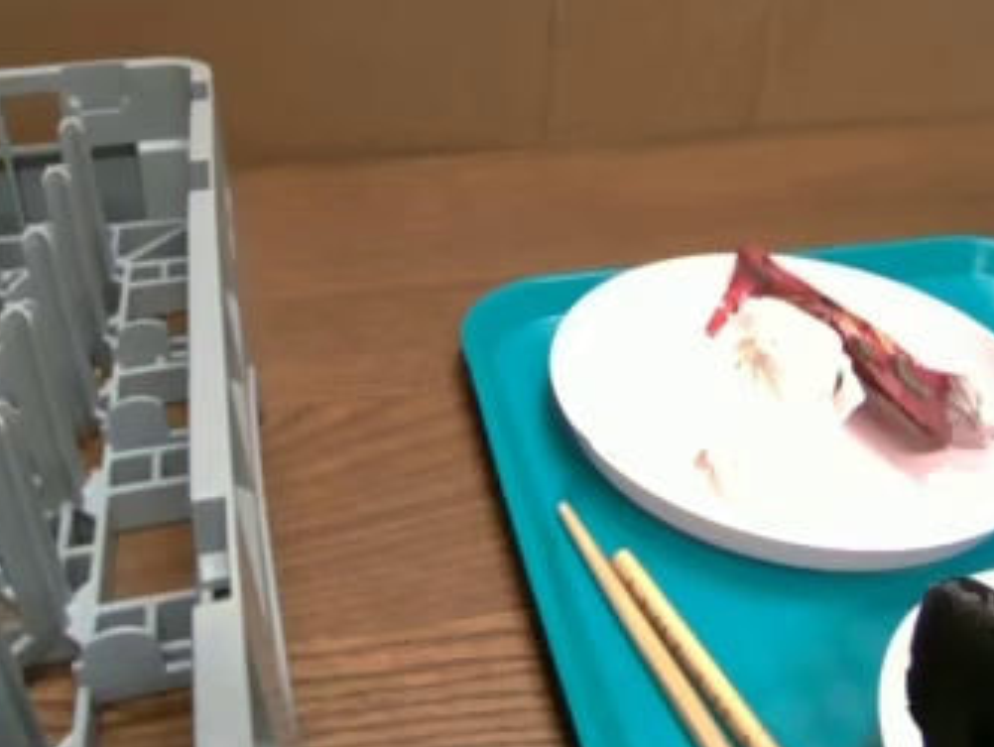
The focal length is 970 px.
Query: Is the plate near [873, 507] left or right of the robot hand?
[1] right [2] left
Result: [1] right
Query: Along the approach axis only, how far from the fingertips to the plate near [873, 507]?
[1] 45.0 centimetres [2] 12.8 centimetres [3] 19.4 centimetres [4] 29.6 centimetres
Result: [3] 19.4 centimetres
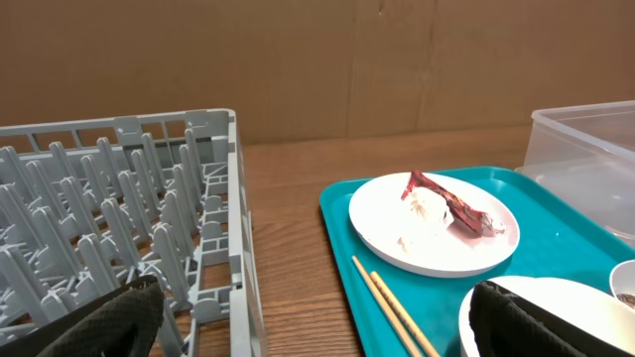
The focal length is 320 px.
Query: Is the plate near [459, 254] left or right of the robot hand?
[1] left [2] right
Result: [2] right
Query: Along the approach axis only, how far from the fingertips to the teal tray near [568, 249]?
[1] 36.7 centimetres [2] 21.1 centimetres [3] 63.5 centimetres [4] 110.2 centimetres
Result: [2] 21.1 centimetres
